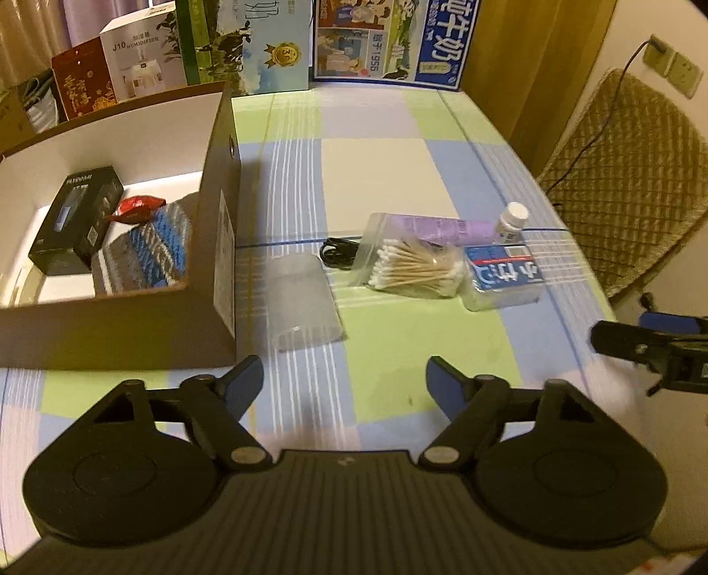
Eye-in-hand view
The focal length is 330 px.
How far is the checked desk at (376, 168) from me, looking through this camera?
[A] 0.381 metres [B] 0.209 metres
A

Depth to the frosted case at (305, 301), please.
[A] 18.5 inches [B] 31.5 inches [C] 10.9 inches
C

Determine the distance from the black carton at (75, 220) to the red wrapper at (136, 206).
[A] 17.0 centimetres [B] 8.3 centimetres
B

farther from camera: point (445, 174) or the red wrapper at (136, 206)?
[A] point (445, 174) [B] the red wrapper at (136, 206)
A

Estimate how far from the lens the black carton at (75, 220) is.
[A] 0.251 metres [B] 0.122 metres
A

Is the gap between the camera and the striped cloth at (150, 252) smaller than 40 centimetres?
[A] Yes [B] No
A

